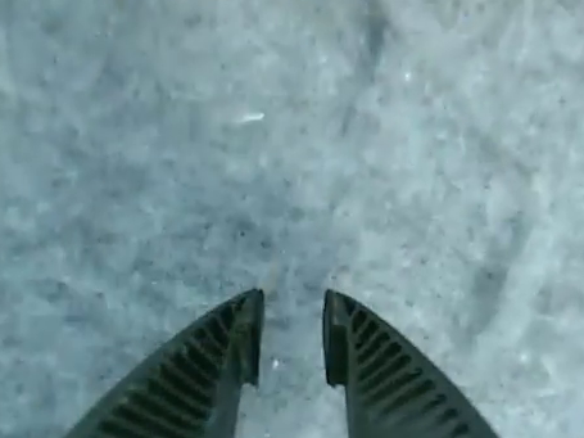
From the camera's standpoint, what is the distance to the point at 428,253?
136 millimetres

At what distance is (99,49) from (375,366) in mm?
98

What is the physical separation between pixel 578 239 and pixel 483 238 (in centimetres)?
2.3

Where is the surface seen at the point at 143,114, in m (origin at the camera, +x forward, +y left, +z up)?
(0.140, 0.035, 0.025)

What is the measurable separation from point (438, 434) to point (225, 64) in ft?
0.32

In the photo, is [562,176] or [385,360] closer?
[385,360]

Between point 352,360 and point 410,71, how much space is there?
0.07 metres

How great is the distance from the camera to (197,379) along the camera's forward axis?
101 mm

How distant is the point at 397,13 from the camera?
0.14 m

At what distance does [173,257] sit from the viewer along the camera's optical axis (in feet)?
0.45

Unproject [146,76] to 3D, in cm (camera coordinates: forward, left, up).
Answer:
(14.1, 3.5, 3.4)

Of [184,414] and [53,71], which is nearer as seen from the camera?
[184,414]

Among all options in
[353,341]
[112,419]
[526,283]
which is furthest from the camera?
[526,283]

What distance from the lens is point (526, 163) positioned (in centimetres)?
13.8

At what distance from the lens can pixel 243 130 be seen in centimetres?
13.9

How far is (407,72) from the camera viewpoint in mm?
140

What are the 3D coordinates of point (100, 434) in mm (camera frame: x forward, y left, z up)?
(85, 27, -31)

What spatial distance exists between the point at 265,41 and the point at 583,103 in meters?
0.08

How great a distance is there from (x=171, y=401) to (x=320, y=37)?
0.298 feet

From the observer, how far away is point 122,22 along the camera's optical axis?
0.14 metres

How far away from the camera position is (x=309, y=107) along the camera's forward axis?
140 mm

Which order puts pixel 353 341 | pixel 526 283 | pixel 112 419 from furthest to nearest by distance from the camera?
pixel 526 283 > pixel 353 341 > pixel 112 419

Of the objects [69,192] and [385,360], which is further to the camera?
[69,192]
